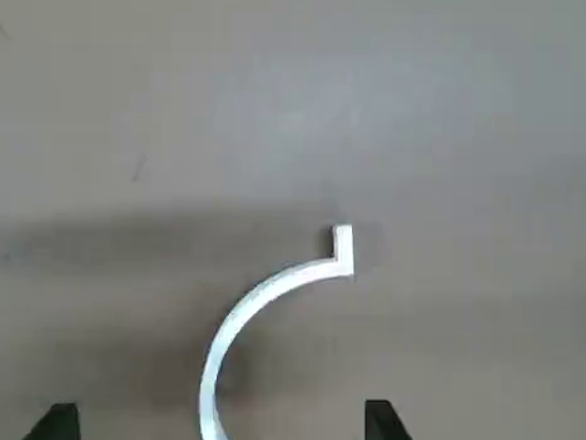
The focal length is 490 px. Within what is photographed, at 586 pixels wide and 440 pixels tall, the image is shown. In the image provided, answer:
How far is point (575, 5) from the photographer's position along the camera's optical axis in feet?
0.830

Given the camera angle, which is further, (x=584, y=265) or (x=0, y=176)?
(x=584, y=265)

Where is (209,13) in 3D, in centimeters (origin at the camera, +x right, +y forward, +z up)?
(-4.1, 23.9, 10.2)

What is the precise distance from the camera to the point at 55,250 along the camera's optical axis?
0.795ft

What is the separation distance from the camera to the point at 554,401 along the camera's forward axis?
0.887 feet

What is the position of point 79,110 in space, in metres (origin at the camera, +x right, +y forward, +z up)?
(-0.107, 0.236, 0.055)

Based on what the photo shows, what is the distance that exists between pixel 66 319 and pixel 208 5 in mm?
176

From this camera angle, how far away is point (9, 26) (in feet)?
0.750

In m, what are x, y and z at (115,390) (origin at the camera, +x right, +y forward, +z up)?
(-0.095, 0.251, -0.092)

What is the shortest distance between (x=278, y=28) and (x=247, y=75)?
2.8cm

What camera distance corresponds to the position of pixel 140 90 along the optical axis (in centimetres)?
23.9

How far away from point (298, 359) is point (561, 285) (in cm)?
14.4

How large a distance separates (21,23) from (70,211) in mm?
96

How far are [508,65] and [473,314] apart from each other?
12.8cm

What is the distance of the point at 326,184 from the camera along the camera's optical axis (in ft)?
0.820

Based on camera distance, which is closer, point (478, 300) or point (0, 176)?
point (0, 176)

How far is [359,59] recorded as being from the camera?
0.246 metres

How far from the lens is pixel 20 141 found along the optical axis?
235 millimetres

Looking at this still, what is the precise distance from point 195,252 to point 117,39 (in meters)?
0.113

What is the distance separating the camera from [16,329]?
0.243 meters
